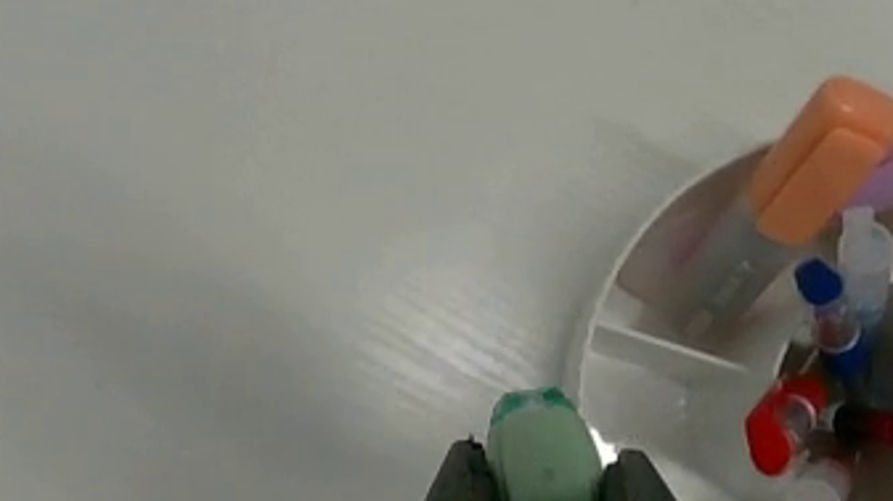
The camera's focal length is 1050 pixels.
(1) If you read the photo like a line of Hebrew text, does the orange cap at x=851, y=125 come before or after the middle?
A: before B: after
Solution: A
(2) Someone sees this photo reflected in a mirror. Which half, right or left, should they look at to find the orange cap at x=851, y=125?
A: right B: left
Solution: B
